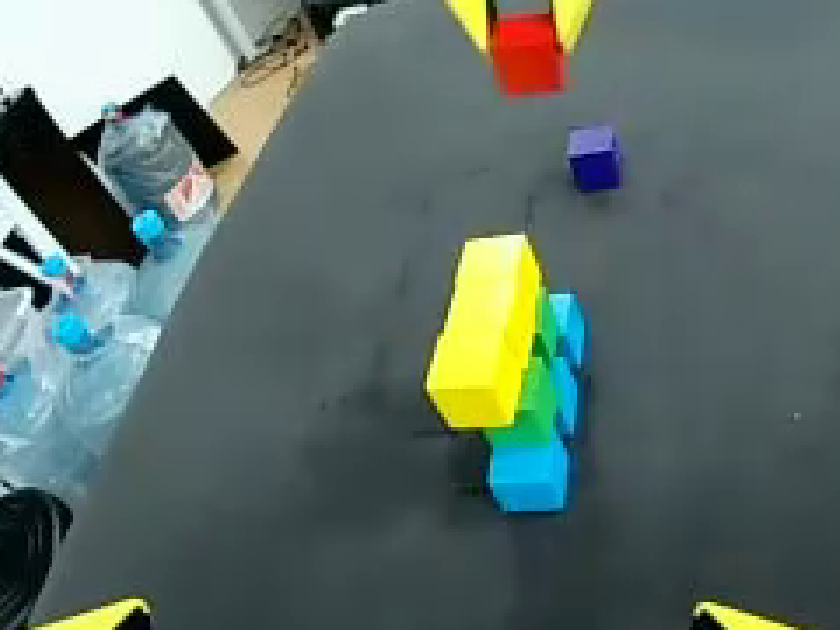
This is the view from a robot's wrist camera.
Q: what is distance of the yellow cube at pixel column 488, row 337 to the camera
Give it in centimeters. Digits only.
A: 31.4
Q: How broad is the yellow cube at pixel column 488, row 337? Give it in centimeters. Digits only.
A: 3.8
